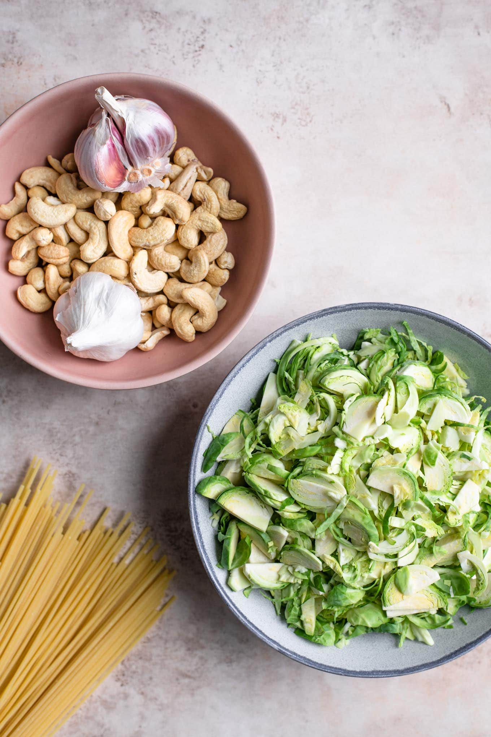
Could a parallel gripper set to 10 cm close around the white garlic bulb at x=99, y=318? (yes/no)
yes
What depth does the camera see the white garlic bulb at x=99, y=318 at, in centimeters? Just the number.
46
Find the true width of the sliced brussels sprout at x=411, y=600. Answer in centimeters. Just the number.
2
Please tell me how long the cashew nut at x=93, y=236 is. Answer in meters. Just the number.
0.03
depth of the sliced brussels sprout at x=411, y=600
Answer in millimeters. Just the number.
463
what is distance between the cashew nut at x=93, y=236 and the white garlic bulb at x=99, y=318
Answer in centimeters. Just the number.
5
